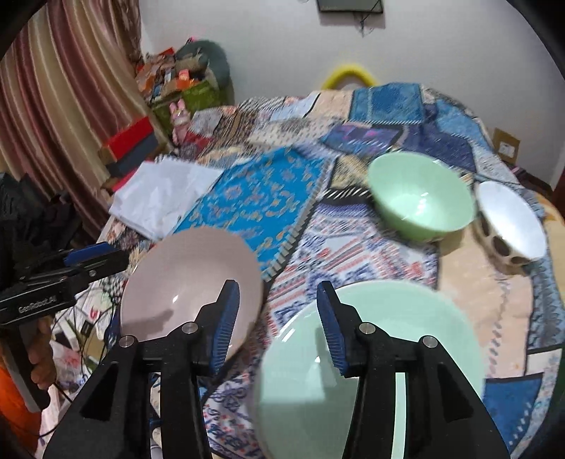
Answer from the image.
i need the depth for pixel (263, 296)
22.3 centimeters, roughly.
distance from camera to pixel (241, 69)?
130.1 centimeters.
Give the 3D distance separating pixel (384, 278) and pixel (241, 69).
It comes to 174.9 centimeters.
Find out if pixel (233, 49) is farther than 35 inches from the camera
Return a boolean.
True
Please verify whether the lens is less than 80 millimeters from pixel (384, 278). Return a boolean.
False
